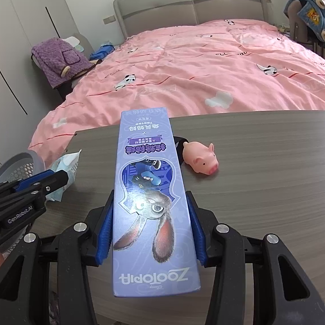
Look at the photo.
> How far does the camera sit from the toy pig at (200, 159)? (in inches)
Its depth is about 7.8 inches.
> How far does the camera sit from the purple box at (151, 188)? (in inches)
Its depth is about 4.1 inches.
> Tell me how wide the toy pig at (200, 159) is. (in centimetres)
Maybe 4.4 centimetres.
